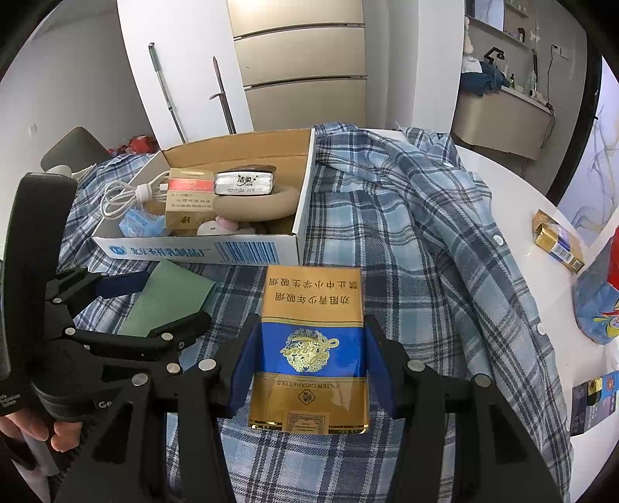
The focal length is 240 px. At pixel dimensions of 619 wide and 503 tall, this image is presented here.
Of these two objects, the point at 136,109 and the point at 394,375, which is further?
the point at 136,109

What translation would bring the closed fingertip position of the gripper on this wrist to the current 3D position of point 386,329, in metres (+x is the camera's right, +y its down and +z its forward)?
(0.053, 0.012, 0.024)

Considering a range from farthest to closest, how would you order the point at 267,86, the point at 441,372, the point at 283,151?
the point at 267,86
the point at 283,151
the point at 441,372

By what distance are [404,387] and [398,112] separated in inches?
56.84

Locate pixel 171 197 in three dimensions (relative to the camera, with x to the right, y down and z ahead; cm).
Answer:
(-13.3, -6.0, 20.0)

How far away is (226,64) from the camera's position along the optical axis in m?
1.030

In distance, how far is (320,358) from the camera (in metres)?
0.101

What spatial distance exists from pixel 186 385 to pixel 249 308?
0.357 ft

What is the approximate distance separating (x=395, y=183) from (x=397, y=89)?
1270mm

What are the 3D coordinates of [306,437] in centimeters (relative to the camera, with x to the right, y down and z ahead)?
(-0.1, 10.7, 11.3)

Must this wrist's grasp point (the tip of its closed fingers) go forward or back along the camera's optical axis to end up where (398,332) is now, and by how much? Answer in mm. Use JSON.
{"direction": "forward", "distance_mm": 21}

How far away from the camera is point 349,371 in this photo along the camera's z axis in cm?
9.7

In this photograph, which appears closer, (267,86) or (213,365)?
(213,365)

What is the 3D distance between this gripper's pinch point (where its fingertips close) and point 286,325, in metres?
0.024

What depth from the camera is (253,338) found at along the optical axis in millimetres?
99

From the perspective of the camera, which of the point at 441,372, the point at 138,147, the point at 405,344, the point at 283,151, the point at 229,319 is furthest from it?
the point at 138,147

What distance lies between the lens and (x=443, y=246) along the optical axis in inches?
6.79

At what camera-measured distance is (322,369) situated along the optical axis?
0.322 ft

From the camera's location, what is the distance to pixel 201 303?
0.556 feet

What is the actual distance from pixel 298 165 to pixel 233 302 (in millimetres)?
189

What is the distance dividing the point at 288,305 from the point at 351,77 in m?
1.035

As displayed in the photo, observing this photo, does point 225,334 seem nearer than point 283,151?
Yes

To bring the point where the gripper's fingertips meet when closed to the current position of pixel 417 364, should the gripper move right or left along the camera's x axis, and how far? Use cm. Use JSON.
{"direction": "right", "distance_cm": 3.9}

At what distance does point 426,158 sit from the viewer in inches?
8.53

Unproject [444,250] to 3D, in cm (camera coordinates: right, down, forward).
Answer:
(11.0, -0.6, 17.1)

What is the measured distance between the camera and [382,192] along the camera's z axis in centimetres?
24.0

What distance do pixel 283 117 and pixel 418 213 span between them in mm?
955
